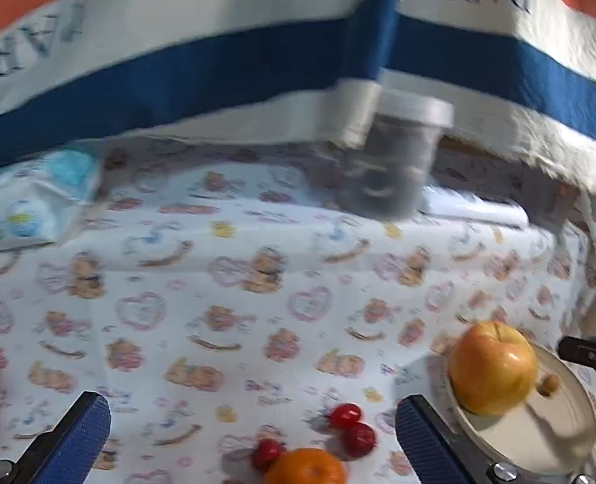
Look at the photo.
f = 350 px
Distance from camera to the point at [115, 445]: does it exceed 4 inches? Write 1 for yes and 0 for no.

1

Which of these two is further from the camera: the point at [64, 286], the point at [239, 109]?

The farther one is the point at [239, 109].

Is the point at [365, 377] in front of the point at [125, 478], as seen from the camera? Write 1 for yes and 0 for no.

0

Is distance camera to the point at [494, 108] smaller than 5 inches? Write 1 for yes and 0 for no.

0

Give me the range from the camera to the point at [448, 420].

Approximately 10.3 inches.

